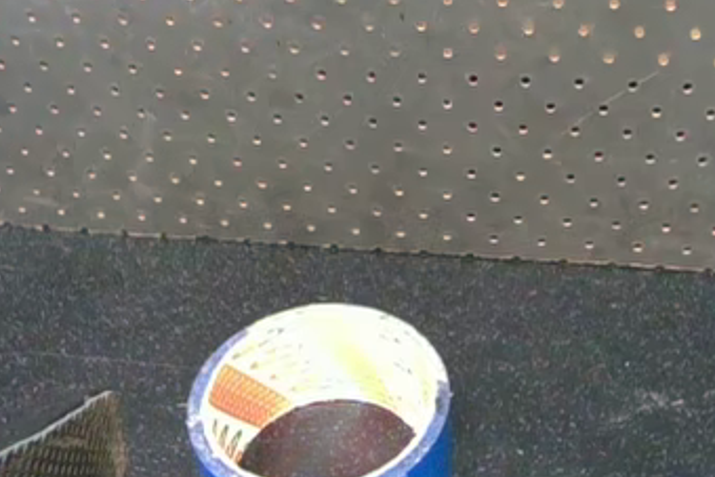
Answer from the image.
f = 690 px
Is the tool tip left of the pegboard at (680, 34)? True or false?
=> true
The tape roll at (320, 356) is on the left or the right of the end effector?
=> left
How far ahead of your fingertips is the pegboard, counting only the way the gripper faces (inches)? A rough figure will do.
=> 9 inches
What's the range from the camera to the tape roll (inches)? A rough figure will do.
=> 11 inches
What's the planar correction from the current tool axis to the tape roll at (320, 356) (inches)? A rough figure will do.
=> 2 inches to the left and 5 inches down
